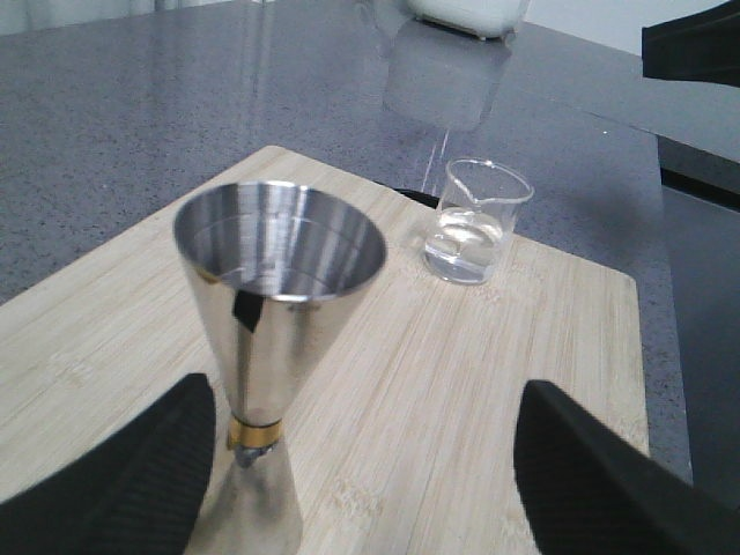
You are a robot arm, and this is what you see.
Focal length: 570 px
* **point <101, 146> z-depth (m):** 0.411
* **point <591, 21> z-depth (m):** 1.213
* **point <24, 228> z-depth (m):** 0.319
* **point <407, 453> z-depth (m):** 0.227
